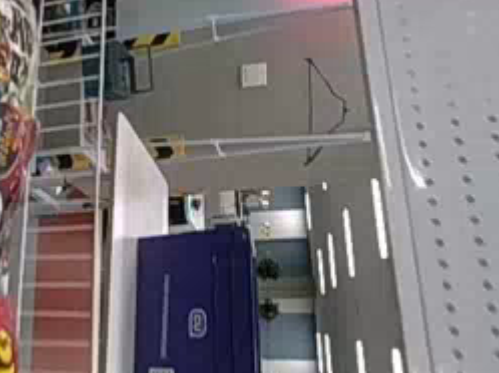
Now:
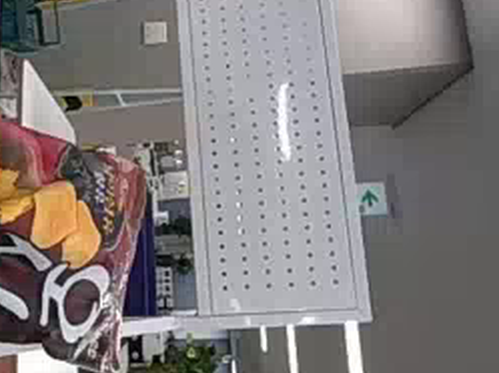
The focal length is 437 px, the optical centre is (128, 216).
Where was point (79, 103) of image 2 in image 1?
[170, 152]
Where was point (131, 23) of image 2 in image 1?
[227, 66]
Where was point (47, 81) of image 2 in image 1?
[138, 130]
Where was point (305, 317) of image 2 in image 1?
out of view
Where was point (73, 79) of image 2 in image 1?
[162, 126]
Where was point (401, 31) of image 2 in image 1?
out of view
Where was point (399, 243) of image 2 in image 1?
out of view
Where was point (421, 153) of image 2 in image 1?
out of view
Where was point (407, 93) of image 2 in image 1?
out of view
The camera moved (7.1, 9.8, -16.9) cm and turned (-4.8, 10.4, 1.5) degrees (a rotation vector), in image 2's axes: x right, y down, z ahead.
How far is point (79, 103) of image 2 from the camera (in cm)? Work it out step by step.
Same point in image 1: (170, 152)
Lens distortion: small
Corrected for the turn = (170, 152) rotated by (4.8, -10.4, -1.5) degrees = (88, 114)
Shift in y = 114 - 103 = 11 px
Pixels from centre = 114 - 216 = -102 px
Depth = (focal length * move down - pixels from centre * move ahead) / shift = (437 * 9.8 - (-102) * (-16.9)) / 11 = (4282.6 - 1723.8) / 11 = 2558.8 / 11 = 232.6 cm
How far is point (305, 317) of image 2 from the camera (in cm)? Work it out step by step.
Same point in image 1: out of view, so can't triangulate
Depth by eye ≈ 49.4 cm
